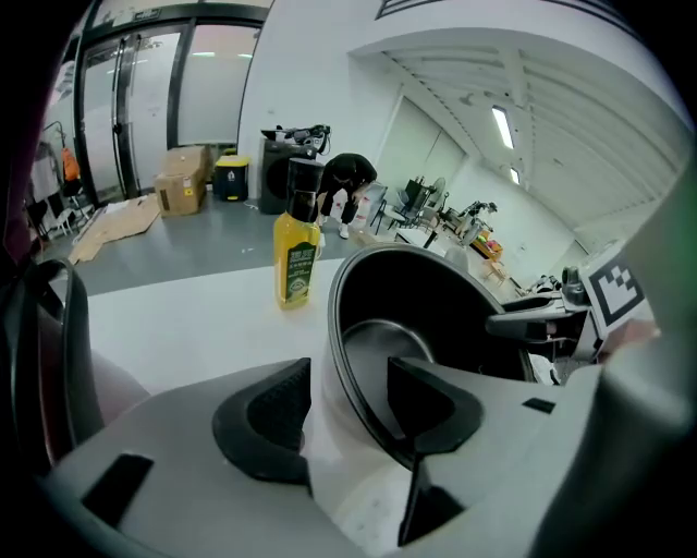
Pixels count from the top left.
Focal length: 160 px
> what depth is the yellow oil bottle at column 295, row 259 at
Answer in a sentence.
The camera is 0.18 metres from the yellow oil bottle at column 295, row 259.
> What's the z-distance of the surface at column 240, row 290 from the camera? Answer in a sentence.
I'd estimate 0.24 metres.
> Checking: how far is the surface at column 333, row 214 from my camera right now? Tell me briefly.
Looks like 2.35 metres.
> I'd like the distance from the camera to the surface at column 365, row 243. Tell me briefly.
2.17 metres from the camera.
